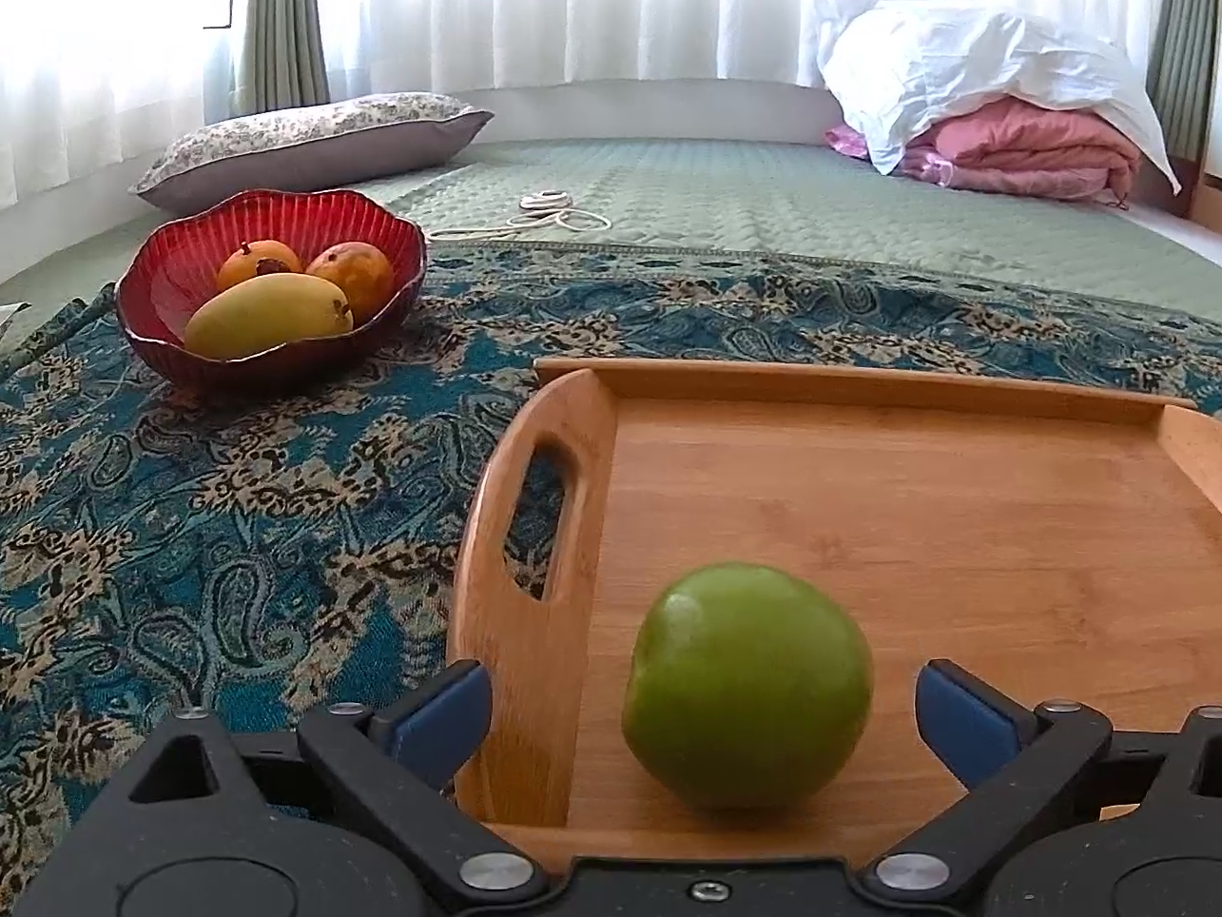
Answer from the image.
The green fruit seen at (747, 696) is roughly 0.05m across.
The depth at the green fruit seen at (747, 696) is 0.13m.
The range from the camera to the wooden tray seen at (949, 503) is 0.28m.
